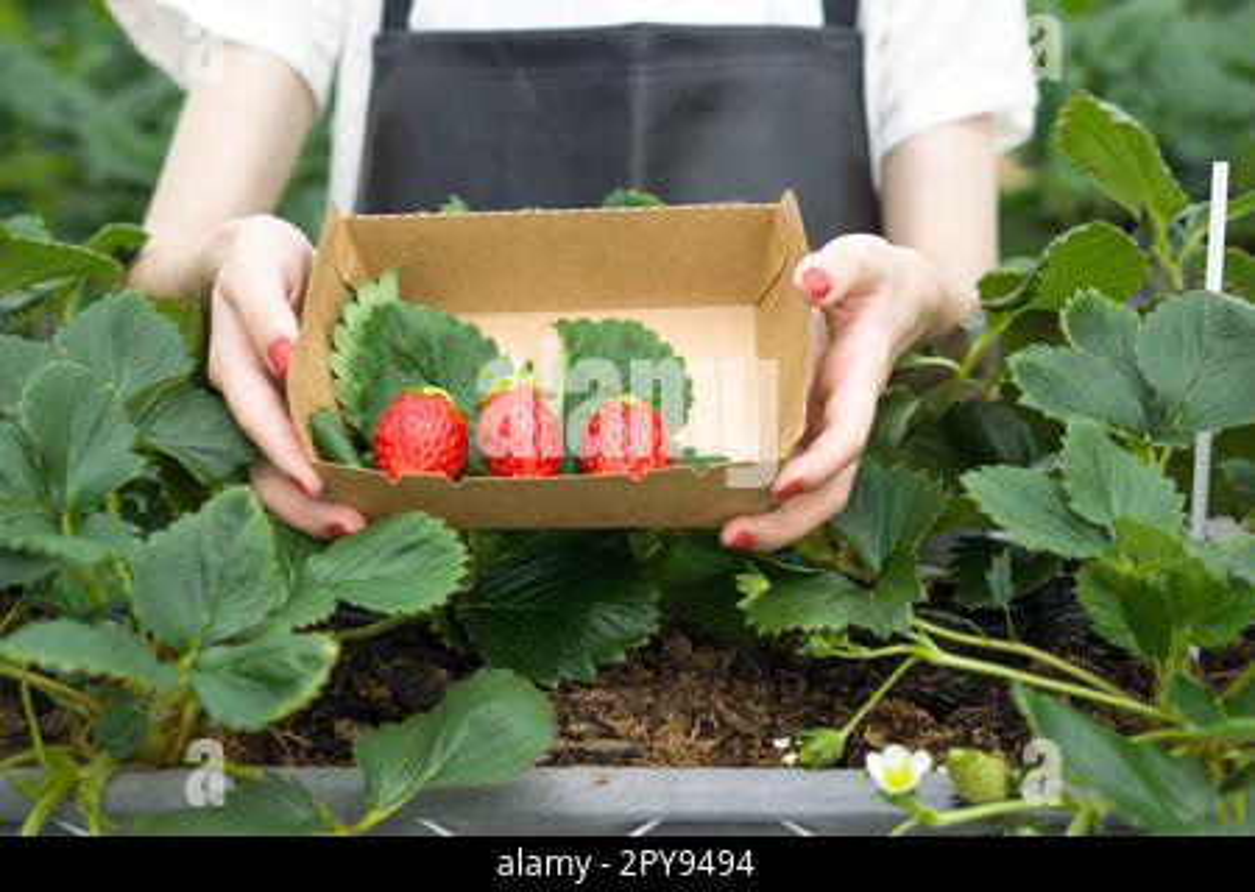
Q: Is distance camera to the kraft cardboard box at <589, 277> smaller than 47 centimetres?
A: No.
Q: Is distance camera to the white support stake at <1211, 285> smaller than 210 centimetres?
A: Yes.
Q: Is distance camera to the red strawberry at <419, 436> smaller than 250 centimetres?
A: Yes.
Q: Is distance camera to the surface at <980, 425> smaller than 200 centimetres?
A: Yes.
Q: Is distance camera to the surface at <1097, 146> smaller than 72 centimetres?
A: No.
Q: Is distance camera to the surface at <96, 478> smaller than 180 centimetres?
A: Yes.
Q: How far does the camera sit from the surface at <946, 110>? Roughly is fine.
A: It's about 141 centimetres away.
